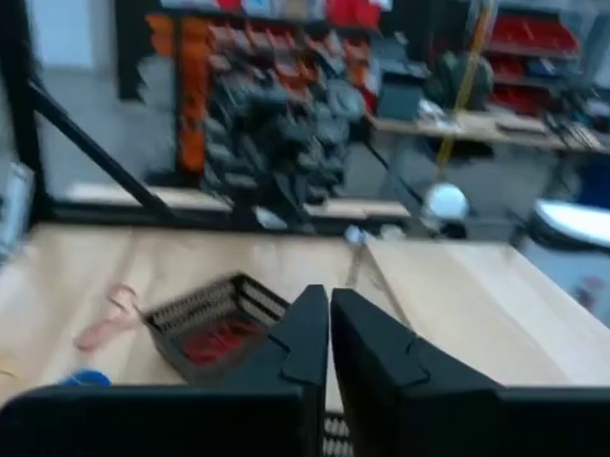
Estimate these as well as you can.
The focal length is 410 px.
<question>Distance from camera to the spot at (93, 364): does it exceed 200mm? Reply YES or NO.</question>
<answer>YES.</answer>
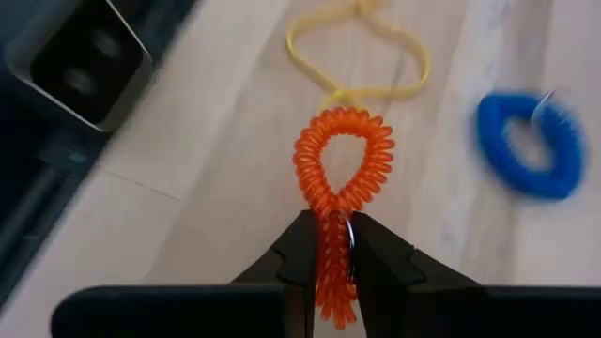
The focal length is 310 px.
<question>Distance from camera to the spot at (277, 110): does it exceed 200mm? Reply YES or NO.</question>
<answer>NO.</answer>
